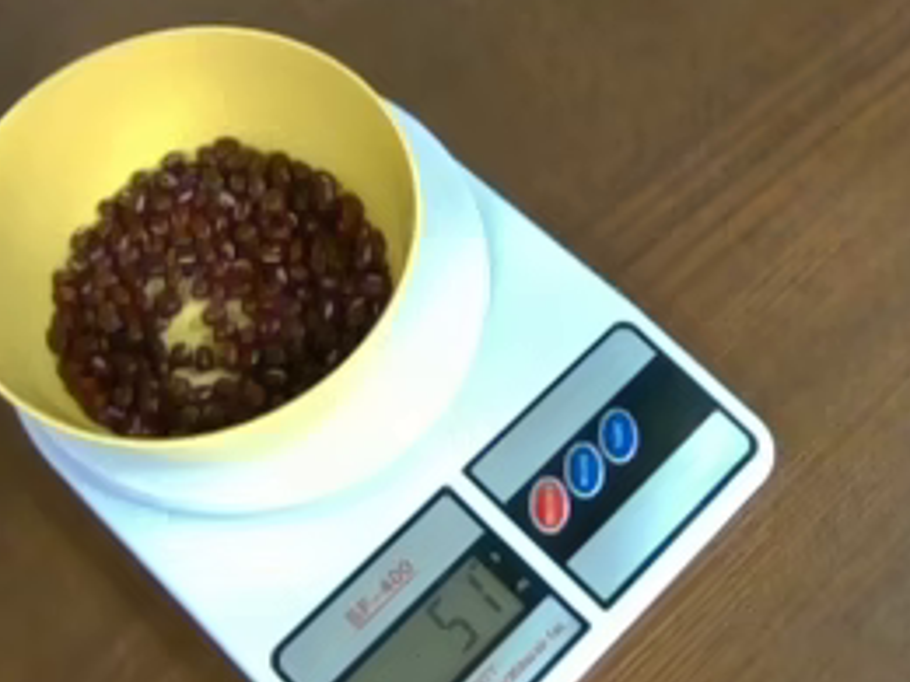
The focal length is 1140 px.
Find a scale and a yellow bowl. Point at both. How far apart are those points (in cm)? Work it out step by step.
Scale: pixel (414, 599), depth ≈ 30.8 cm
Yellow bowl: pixel (190, 85), depth ≈ 31.4 cm
Gap in the image plane ≈ 15.5 cm
Depth gap = 31.4 - 30.8 = 0.6 cm
Straight-line distance = √(gap in the image plane² + depth gap²) = √(15.5² + 0.6²) = 15.5 cm
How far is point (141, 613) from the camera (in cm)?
32.8
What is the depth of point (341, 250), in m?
0.318
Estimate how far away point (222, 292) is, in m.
0.318
